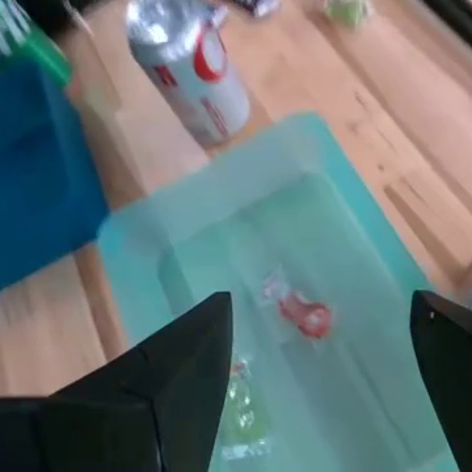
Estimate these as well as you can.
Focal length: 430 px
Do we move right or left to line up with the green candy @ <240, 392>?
Hmm, left.
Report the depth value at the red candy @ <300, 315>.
About 32.5 centimeters from the camera.
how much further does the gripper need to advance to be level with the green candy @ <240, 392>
15.8 centimeters forward.
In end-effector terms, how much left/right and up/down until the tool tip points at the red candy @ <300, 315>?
Move 0.1 centimeters left and 11.5 centimeters down to align with the red candy @ <300, 315>.
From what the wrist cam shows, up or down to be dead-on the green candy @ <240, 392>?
Down, toward the green candy @ <240, 392>.
